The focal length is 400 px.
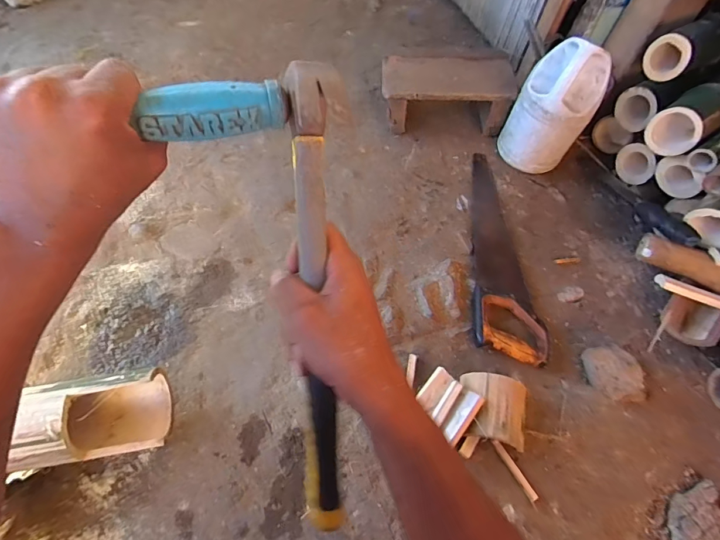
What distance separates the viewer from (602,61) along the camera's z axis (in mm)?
747

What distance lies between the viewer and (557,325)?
2.517 ft

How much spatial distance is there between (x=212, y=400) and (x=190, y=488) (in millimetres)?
131

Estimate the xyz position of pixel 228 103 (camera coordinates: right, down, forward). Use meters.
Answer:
(-0.078, -0.099, 0.237)

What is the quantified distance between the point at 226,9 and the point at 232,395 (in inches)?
51.10

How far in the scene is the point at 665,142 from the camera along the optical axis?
2.591 feet

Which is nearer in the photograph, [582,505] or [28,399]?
[28,399]

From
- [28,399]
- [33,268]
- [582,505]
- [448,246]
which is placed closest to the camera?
[33,268]

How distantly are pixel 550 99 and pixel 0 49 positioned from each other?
5.140ft

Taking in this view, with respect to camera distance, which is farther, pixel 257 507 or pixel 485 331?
pixel 485 331

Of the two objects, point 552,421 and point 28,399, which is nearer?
point 28,399

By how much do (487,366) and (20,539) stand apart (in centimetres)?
73.3

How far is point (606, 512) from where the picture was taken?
60.0cm

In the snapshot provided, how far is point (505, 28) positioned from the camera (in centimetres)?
116.2

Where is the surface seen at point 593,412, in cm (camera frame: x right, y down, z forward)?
(38.2, 23.3, 65.4)

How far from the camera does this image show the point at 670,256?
0.73 metres

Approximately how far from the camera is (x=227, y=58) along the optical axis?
126.2 cm

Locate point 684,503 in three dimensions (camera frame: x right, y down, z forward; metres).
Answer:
(0.480, 0.346, 0.591)

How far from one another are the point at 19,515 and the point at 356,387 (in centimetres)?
62.5

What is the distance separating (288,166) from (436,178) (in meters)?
0.35

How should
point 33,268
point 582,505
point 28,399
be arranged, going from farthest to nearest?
point 582,505
point 28,399
point 33,268

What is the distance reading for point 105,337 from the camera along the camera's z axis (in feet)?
2.33

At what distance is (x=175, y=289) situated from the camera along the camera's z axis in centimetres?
76.7
